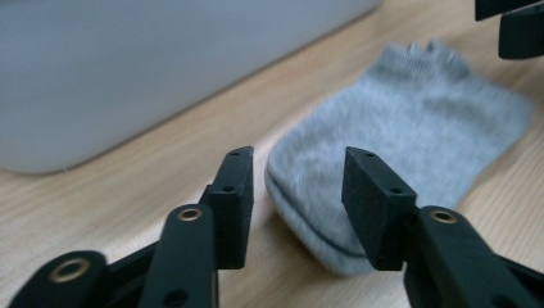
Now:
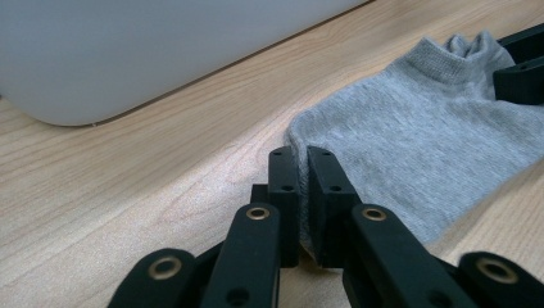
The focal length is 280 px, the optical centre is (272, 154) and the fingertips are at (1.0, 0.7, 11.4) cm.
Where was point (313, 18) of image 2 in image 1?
[292, 45]
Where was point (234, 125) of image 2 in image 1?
[210, 162]
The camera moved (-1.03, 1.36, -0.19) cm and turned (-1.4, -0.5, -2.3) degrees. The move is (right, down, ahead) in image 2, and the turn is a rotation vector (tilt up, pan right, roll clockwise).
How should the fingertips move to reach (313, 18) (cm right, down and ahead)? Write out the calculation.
Same point in image 1: (292, 45)
Lens distortion: small
With the camera's turn undone = (292, 45) rotated by (1.4, 0.5, 2.3) degrees = (299, 38)
Disparity in y = 38 - 18 = 20 px
Pixels from centre = 38 - 154 = -116 px
Depth = (focal length × move down - pixels from centre × move ahead) / disparity = (280 × 1.36 - (-116) × (-0.19)) / 20 = (380.8 - 22.04) / 20 = 358.76 / 20 = 17.9 cm
Right of the camera = (x - centre x) × depth / focal length = (313 - 272) × 17.9 / 280 = 2.6 cm
Down from the camera = (y - centre y) × depth / focal length = (18 - 154) × 17.9 / 280 = -8.7 cm
Offset = (right, down, depth) - fingertips = (2.6, -8.7, 17.9) - (1.0, 0.7, 11.4) = (1.6, -9.4, 6.5) cm
Between the fingers? no
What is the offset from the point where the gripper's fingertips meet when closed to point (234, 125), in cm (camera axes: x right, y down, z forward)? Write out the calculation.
Same point in image 1: (210, 162)
Lens distortion: small
With the camera's turn undone = (210, 162) rotated by (1.4, 0.5, 2.3) degrees = (212, 153)
Disparity in y = 153 - 125 = 28 px
Pixels from centre = 153 - 154 = -1 px
Depth = (focal length × move down - pixels from centre × move ahead) / disparity = (280 × 1.36 - (-1) × (-0.19)) / 28 = (380.8 - 0.19) / 28 = 380.61 / 28 = 13.6 cm
Right of the camera = (x - centre x) × depth / focal length = (234 - 272) × 13.6 / 280 = -1.8 cm
Down from the camera = (y - centre y) × depth / focal length = (125 - 154) × 13.6 / 280 = -1.4 cm
Offset = (right, down, depth) - fingertips = (-1.8, -1.4, 13.6) - (1.0, 0.7, 11.4) = (-2.8, -2.1, 2.2) cm
Between the fingers? no
